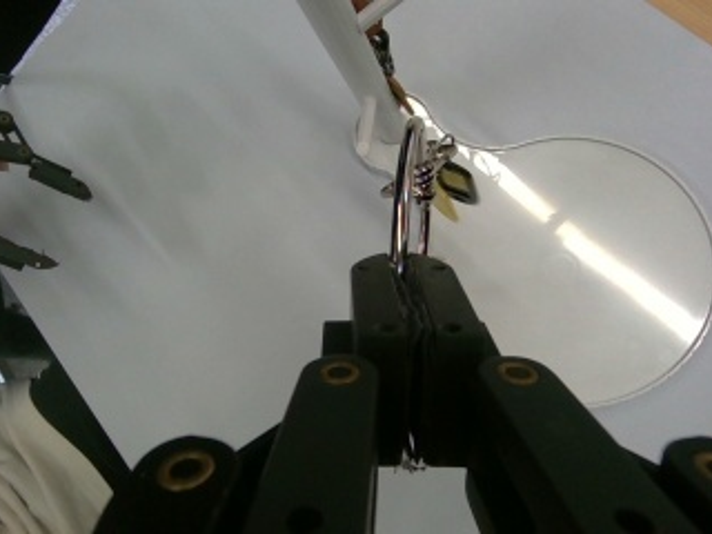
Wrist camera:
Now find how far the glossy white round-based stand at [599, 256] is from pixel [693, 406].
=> 0.101m
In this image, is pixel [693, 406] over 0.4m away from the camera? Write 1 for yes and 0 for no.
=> 0
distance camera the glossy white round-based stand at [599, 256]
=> 0.295m
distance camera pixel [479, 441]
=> 0.075m
